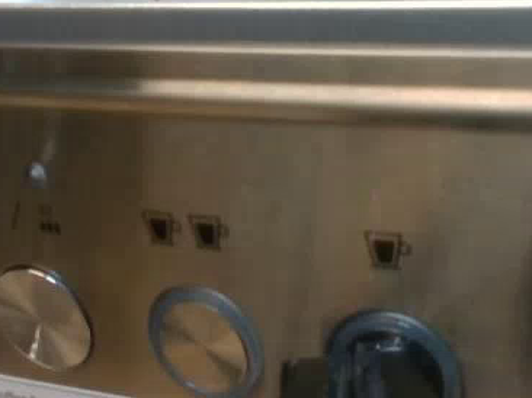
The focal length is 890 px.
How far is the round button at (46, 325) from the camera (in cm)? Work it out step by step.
Actual size ≈ 1.9 cm
Endpoints: (9, 269), (73, 366)
Apparent size = √((73 − 9)² + (366 − 269)²) = 116 px
Depth = focal length × actual size / apparent size = 890 × 1.9 / 116 = 14.6 cm
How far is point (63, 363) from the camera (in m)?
0.147
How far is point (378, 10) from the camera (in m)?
0.104
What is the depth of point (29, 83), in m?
0.125
